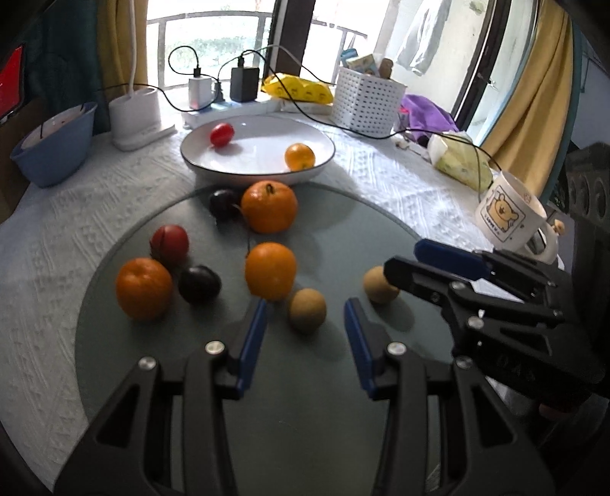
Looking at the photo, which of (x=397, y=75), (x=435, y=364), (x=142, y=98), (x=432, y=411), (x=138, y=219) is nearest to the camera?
(x=435, y=364)

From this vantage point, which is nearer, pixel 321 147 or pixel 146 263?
pixel 146 263

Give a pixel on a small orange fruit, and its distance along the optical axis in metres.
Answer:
(300,157), 0.221 metres

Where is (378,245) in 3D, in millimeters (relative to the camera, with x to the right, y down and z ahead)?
(67, 0, 201)

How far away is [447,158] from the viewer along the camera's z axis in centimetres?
31.5

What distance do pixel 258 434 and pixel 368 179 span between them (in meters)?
0.282

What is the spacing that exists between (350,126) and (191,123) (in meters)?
0.266

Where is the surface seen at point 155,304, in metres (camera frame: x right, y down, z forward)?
(-0.085, 0.034, 0.113)

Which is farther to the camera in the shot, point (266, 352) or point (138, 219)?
point (138, 219)

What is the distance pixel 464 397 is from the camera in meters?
0.048

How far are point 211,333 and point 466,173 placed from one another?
0.429 m

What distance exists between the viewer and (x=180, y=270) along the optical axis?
15.3 centimetres

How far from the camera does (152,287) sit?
112mm

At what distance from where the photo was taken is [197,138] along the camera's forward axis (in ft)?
0.806

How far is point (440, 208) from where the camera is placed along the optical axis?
26.6 centimetres

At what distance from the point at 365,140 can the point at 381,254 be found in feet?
0.823

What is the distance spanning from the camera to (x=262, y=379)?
0.117 meters

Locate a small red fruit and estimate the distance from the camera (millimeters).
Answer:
[221, 134], 251 millimeters

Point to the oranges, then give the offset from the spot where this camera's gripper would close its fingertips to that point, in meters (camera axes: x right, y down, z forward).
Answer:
(271,271), offset (-0.018, -0.020, 0.005)

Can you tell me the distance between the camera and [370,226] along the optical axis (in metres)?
0.217

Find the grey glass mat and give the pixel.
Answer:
[286, 438]
